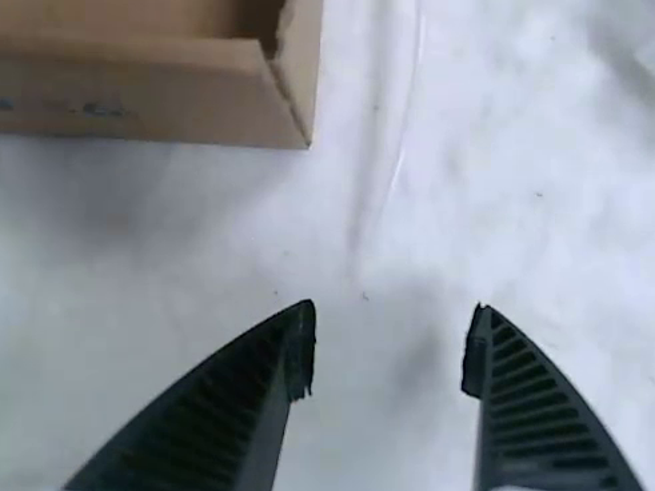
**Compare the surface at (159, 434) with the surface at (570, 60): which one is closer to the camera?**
The surface at (159, 434)

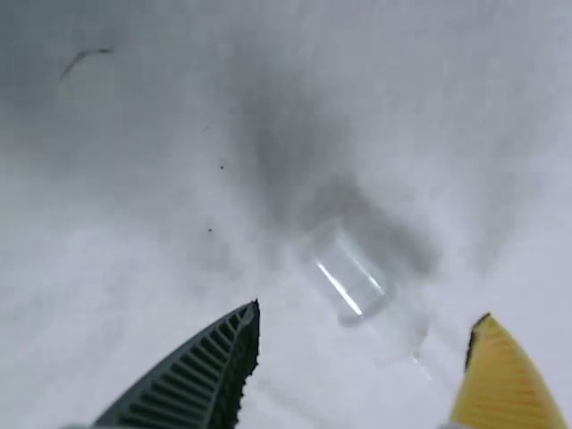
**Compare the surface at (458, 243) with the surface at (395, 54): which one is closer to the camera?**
The surface at (395, 54)

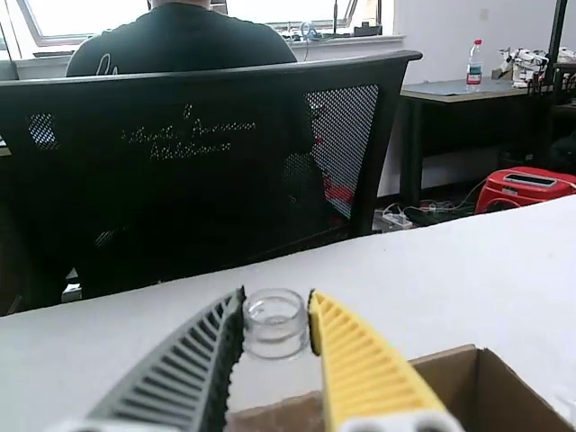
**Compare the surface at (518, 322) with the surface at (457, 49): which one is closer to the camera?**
The surface at (518, 322)

